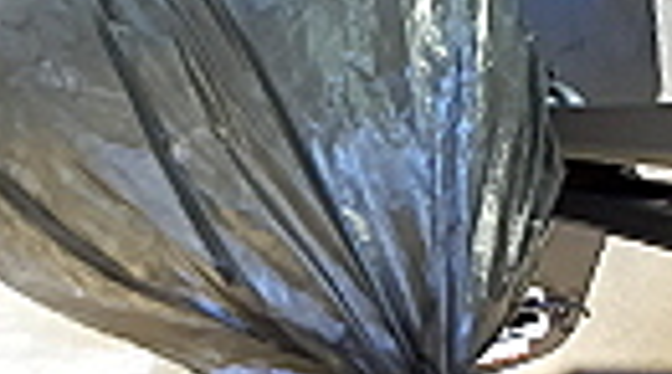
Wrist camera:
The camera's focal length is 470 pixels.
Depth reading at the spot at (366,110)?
Approx. 13 cm
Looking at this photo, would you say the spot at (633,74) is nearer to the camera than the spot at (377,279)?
No
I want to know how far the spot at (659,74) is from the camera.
Approx. 61 cm
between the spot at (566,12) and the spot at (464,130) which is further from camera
The spot at (566,12)
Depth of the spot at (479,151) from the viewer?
Approx. 14 cm
